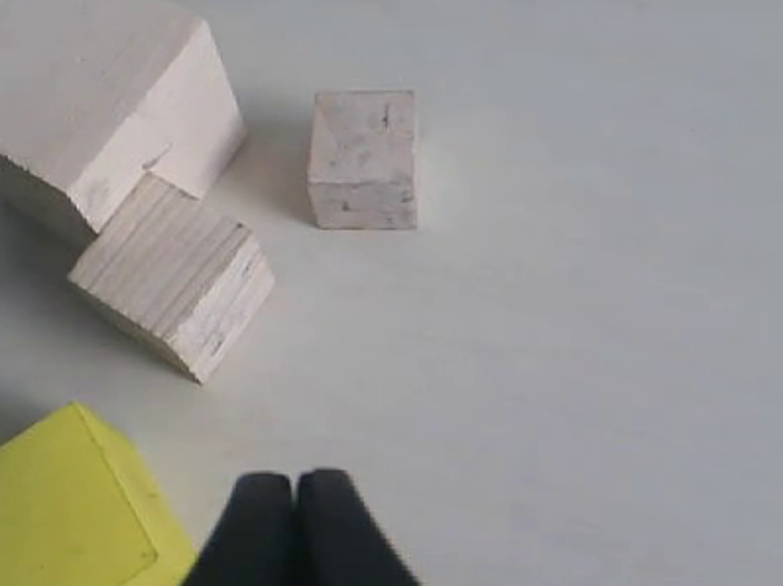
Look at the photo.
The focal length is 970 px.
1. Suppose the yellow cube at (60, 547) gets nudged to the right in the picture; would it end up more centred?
Yes
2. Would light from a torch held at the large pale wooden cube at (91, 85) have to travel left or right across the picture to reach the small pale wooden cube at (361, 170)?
Right
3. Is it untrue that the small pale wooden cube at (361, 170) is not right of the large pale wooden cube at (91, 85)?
Yes
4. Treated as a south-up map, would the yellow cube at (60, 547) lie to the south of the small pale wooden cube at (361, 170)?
No
